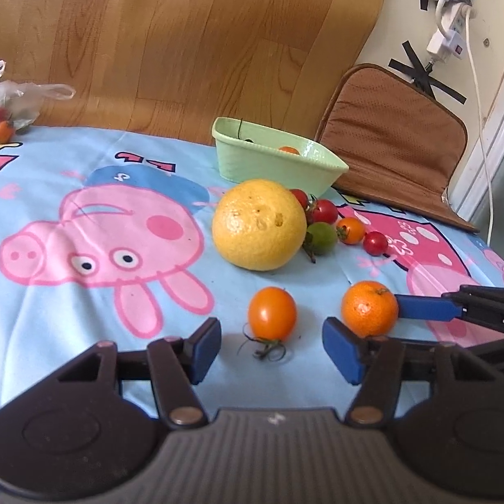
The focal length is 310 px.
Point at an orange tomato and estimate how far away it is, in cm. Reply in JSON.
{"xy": [272, 313], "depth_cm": 17.0}
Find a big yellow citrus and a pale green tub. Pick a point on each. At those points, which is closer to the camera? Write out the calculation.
Big yellow citrus: at (259, 224), depth: about 19.8 cm
Pale green tub: at (272, 163), depth: about 34.1 cm
Comparison: 19.8 < 34.1
Answer: big yellow citrus
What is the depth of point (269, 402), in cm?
14.7
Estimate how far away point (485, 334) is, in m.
0.258
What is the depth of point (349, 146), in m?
0.563
